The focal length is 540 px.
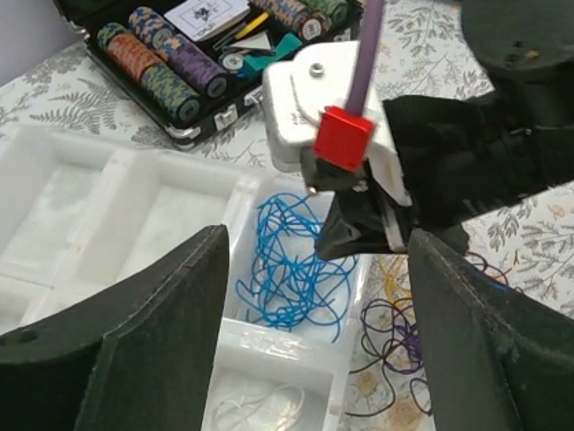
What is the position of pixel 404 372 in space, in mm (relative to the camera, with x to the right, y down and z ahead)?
(102, 135, 470)

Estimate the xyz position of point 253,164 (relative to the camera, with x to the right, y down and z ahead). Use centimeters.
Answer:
(-3.6, -5.7, 58.8)

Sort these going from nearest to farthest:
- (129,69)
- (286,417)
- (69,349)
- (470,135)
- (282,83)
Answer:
1. (69,349)
2. (282,83)
3. (470,135)
4. (286,417)
5. (129,69)

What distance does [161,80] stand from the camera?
0.595 metres

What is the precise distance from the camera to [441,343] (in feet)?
0.359

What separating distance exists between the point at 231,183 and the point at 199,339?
0.425m

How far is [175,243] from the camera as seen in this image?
1.781ft

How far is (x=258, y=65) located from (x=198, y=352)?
0.536 meters

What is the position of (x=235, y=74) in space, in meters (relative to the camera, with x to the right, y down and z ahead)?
(-0.060, -0.167, 0.632)

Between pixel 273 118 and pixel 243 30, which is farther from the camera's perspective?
pixel 243 30

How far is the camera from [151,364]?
0.292 ft

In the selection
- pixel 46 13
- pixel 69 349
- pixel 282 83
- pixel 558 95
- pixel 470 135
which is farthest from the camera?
pixel 46 13

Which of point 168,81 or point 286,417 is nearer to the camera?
point 286,417

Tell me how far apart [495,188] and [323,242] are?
0.125m

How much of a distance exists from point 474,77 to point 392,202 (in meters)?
0.465

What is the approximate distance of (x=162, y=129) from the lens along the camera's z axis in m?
0.596

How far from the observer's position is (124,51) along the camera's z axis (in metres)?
0.622

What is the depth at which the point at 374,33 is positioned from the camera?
0.179 m

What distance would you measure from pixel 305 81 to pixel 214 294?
0.348 feet

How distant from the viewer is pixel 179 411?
10.7 cm

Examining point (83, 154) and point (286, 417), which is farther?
point (83, 154)

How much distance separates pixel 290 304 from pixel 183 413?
39.0 cm

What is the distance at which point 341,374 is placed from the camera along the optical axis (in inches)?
15.65
